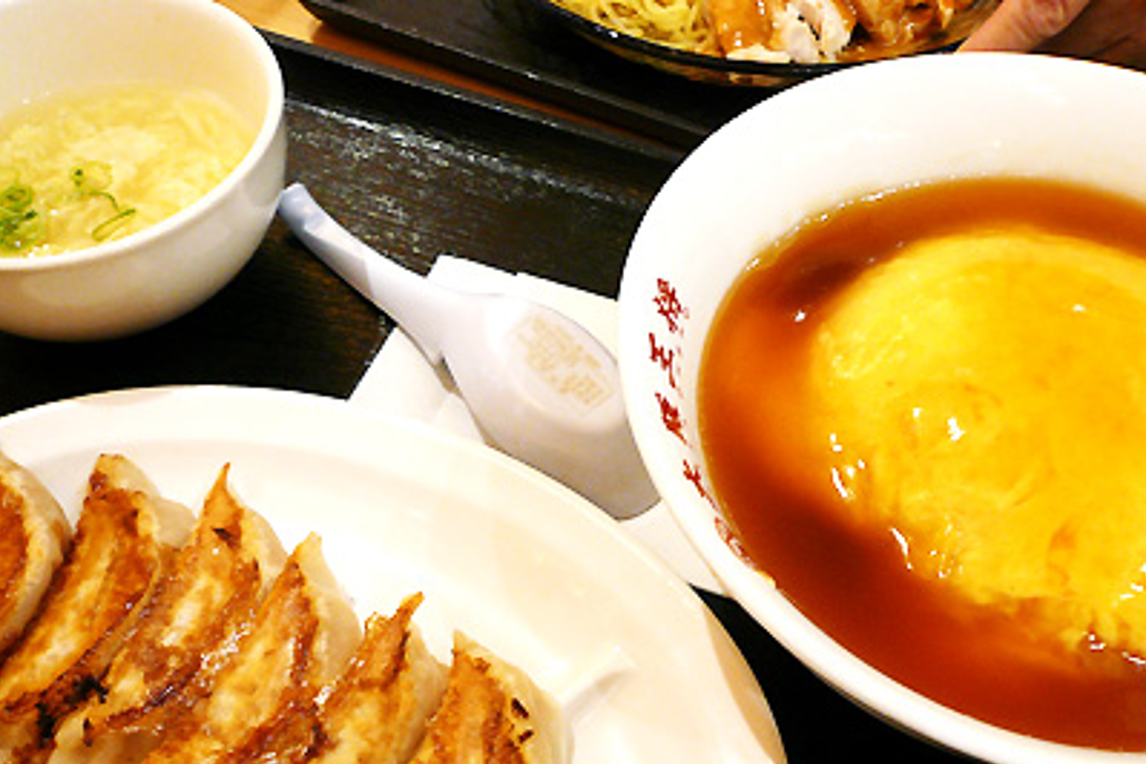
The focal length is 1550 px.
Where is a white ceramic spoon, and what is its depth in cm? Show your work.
Position in the image: (504, 366)
Opposite edges: (285, 193), (656, 492)
Span in the image = √((656 - 285)² + (492 - 193)²) = 476 px
True span ≈ 12.8 cm
Depth = focal length × true span / span in the image = 1550 × 12.8 / 476 = 41.7 cm
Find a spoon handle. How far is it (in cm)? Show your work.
Position in the image: (371, 274)
Opposite edges: (282, 196), (443, 334)
Span in the image = √((443 - 282)² + (334 - 196)²) = 212 px
True span ≈ 6.0 cm
Depth = focal length × true span / span in the image = 1550 × 6.0 / 212 = 43.9 cm
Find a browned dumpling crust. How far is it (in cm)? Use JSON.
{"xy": [73, 627], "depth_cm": 37.7}
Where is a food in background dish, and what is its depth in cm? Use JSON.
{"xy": [81, 170], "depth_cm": 43.9}
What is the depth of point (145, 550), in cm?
38.3
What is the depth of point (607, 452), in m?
0.407
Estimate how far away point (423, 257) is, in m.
0.466
